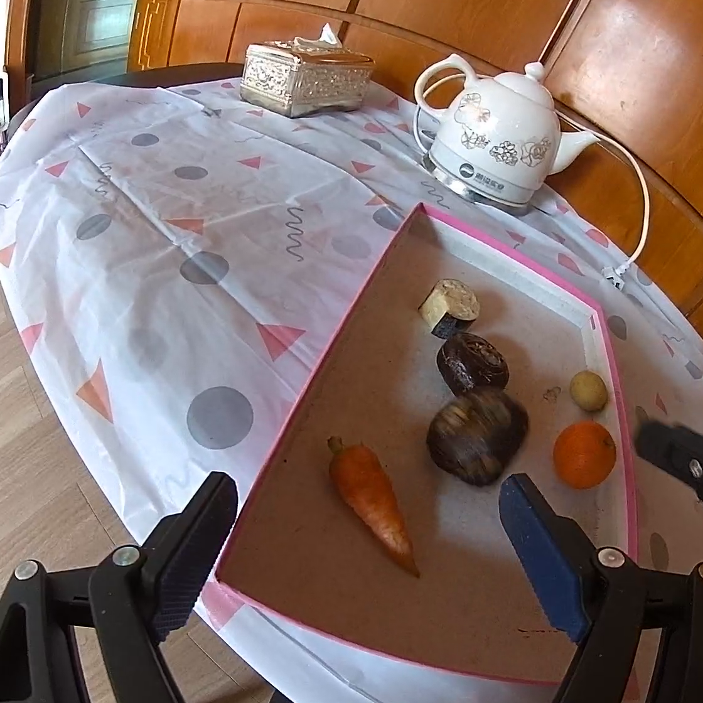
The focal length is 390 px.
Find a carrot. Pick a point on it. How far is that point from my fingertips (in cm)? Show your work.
Where the fingertips would meet: at (366, 470), depth ≈ 13.1 cm
Carrot: at (358, 475), depth ≈ 14.5 cm
Forward = object depth − fingertip depth = 14.5 − 13.1 = 1.4 cm
Right of the fingertips ≈ -0.3 cm
Down from the fingertips ≈ 0.6 cm
Total distance = √(forward² + right² + down²) = √(1.4² + (-0.3)² + 0.6²) = 1.6 cm
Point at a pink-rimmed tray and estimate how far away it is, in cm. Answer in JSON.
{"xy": [299, 557], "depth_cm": 13.4}
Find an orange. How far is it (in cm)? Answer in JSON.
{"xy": [584, 452], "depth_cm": 17.8}
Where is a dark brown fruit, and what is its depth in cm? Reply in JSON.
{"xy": [480, 430], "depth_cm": 17.2}
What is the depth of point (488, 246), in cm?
29.5
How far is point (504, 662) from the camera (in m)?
0.127
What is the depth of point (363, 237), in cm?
28.4
